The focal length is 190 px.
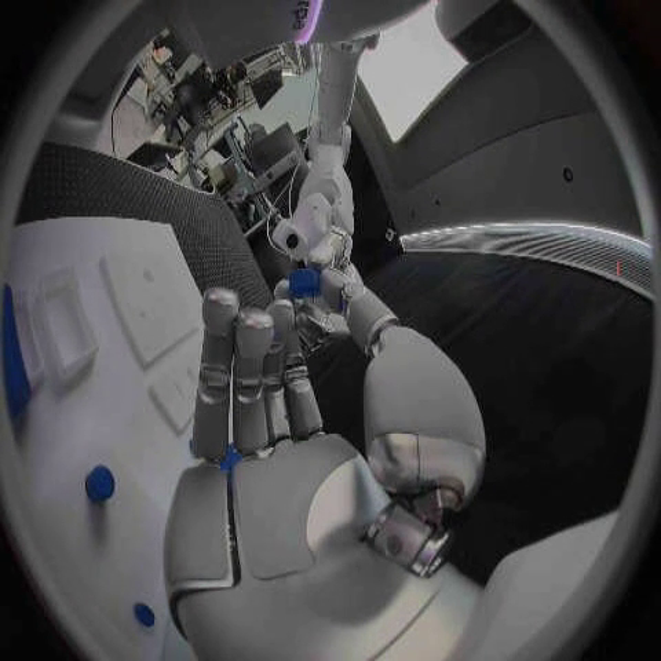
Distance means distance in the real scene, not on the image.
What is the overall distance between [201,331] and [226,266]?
0.223 meters

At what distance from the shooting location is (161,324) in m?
0.176

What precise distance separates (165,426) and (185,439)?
0.085ft

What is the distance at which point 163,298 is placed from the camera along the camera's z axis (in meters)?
0.190

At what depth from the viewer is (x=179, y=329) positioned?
0.206 m

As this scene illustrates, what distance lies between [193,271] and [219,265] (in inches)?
4.55

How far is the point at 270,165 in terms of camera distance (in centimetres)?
109.7

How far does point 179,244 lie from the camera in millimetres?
259

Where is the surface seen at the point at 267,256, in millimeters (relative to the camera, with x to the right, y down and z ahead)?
(-460, -471, 1415)

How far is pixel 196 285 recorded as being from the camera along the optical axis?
0.278 meters

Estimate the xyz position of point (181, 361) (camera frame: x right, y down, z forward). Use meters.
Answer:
(-0.177, 0.031, 0.188)

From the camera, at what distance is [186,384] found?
0.182m

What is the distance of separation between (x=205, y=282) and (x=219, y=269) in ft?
0.275

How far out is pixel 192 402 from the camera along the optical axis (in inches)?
7.11

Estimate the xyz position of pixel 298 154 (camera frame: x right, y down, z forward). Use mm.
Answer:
(-182, -948, 1042)

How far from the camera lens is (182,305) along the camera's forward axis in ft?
0.742
